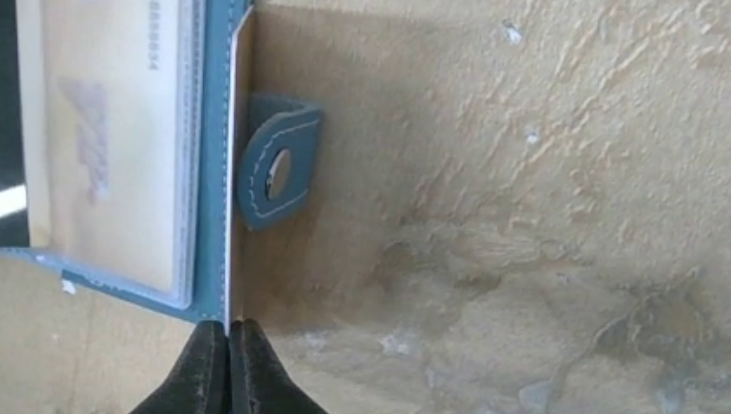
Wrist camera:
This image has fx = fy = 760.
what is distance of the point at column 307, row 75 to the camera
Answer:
About 0.167 metres from the camera.
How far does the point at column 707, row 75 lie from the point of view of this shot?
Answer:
Its depth is about 0.140 metres.
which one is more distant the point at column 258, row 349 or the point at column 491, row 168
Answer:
The point at column 491, row 168 is deeper.
